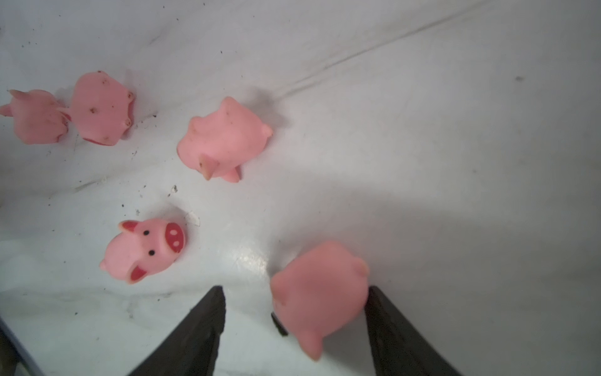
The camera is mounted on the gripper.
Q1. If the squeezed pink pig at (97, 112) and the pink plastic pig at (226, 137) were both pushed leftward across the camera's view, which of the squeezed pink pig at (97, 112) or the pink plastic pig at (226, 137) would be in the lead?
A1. the squeezed pink pig

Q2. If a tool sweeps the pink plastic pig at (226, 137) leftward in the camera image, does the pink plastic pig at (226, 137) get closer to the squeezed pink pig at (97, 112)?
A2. yes

